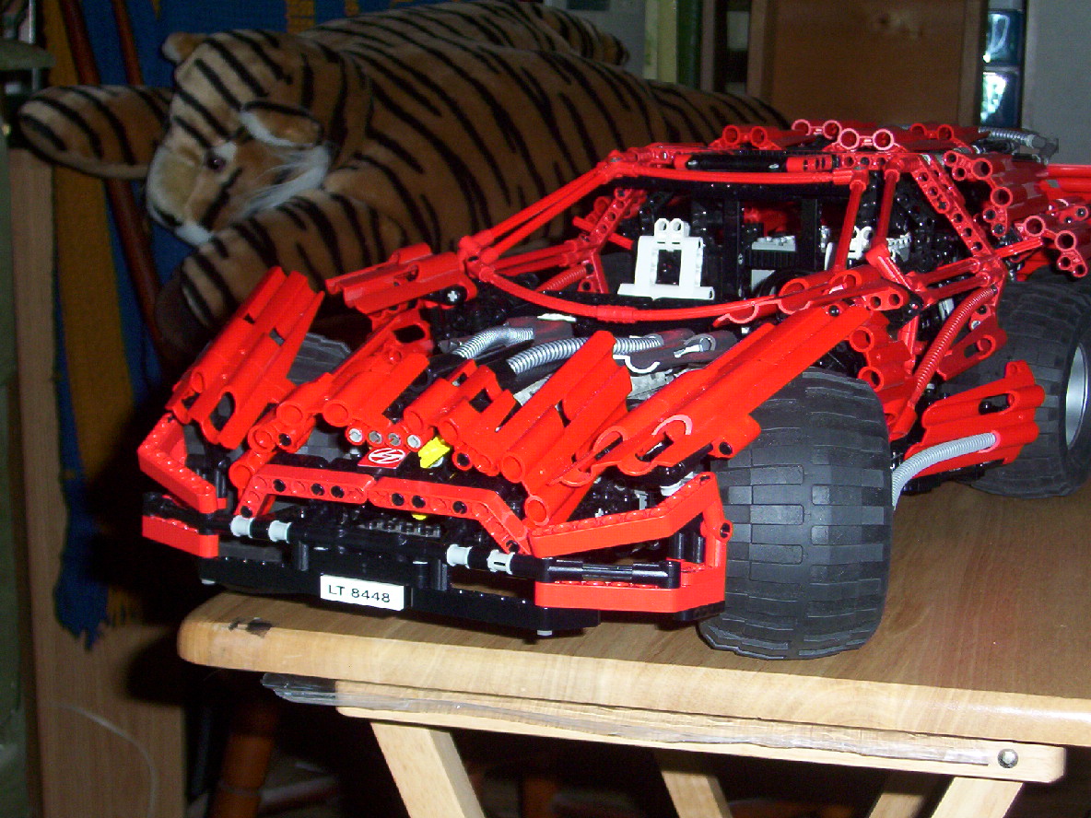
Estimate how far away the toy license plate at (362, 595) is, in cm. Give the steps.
Opposite edges: (320, 586), (404, 598)
Real size ≈ 2.9 cm
Size in the image = √((404 - 320)² + (598 - 586)²) = 85 px
Focal length ≈ 2010 px
Depth = focal length · real size / size in the image = 2010 · 2.9 / 85 = 68.6 cm
